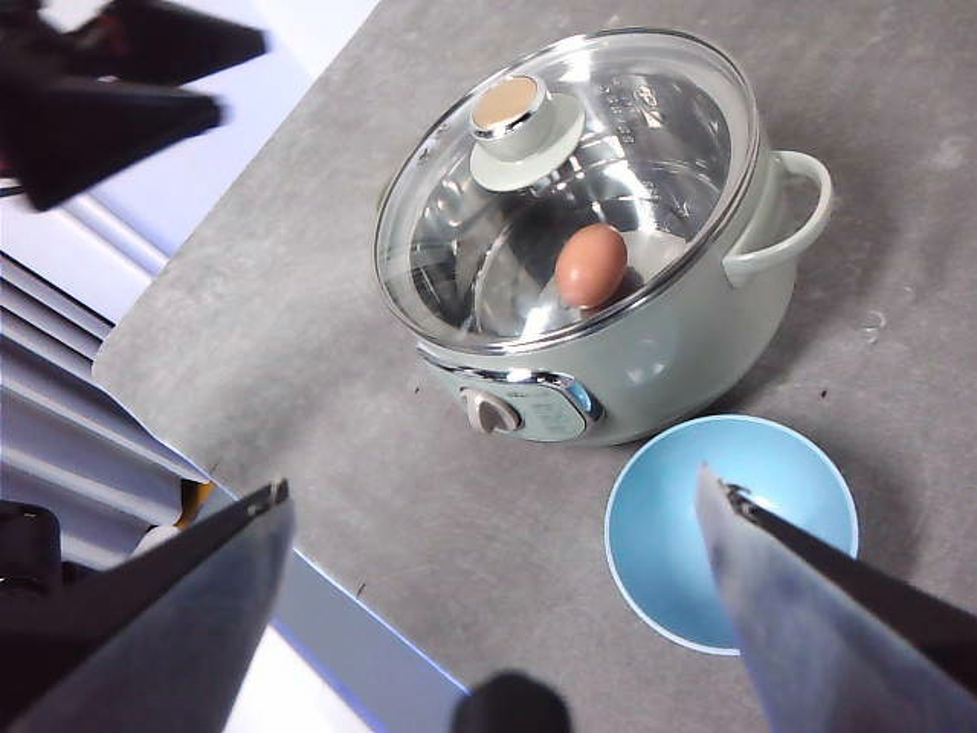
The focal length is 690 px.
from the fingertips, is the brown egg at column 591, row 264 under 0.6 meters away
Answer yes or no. Yes.
